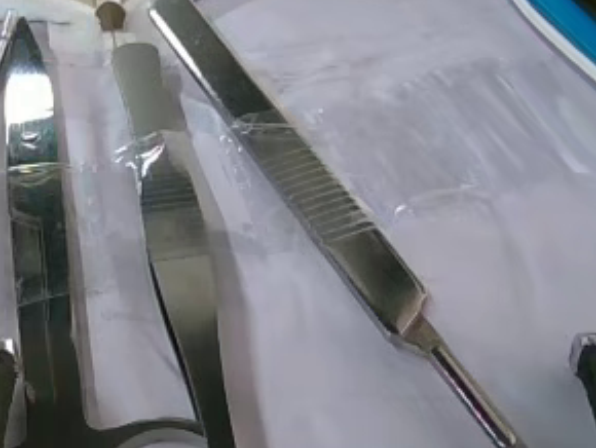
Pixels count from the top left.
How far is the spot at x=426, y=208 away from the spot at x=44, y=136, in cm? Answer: 6.8 cm
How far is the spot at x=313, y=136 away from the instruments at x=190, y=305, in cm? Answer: 4.5 cm
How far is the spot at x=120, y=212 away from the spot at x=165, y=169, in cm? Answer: 1.1 cm
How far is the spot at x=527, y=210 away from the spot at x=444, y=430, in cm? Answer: 4.0 cm
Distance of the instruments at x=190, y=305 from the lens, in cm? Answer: 11.0 cm
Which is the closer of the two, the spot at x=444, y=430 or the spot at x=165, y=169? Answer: The spot at x=444, y=430
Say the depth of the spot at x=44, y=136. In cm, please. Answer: 14.3 cm
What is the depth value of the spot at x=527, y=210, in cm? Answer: 12.5 cm
